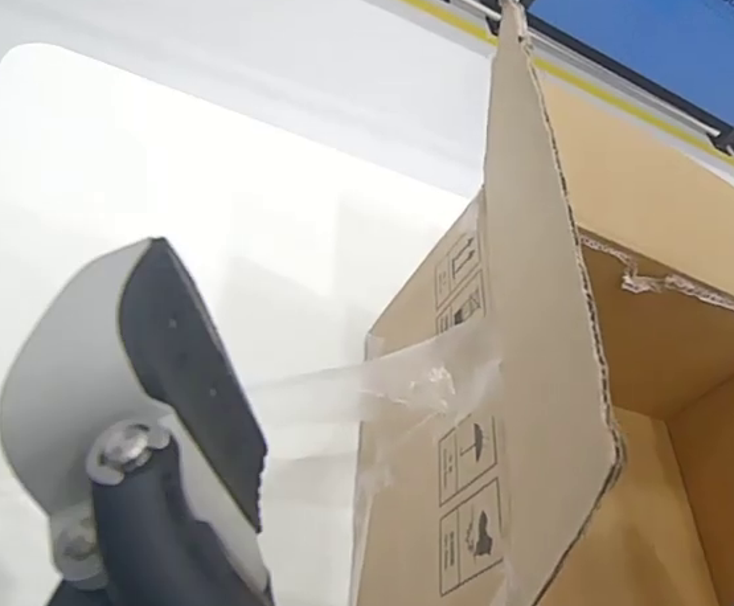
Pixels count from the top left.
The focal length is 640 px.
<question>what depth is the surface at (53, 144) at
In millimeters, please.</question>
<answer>455 millimeters</answer>
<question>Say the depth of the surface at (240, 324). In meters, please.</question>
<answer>0.439 meters</answer>
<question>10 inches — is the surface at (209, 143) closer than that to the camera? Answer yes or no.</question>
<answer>no</answer>
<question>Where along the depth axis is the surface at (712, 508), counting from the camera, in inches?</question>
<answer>18.7 inches</answer>
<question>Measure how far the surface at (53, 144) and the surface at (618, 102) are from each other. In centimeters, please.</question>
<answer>269.2 centimeters</answer>
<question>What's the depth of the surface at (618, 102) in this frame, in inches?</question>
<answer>104.5 inches</answer>
